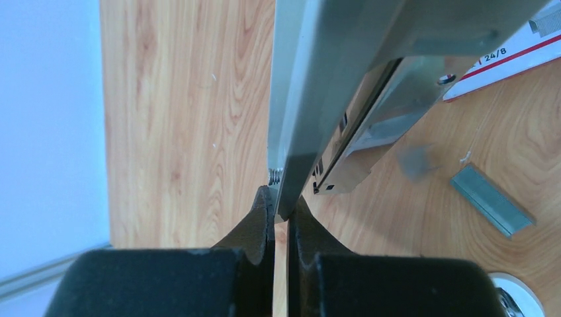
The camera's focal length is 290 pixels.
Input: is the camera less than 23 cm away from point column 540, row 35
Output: yep
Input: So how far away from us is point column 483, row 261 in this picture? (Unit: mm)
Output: About 143 mm from the camera.
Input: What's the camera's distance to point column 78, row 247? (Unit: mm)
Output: Depth: 580 mm.
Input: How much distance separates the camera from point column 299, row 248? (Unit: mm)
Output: Looks like 74 mm.
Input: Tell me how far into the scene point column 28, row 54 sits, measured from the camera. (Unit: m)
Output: Close to 0.398 m.
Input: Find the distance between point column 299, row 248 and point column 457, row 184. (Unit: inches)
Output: 4.3 in
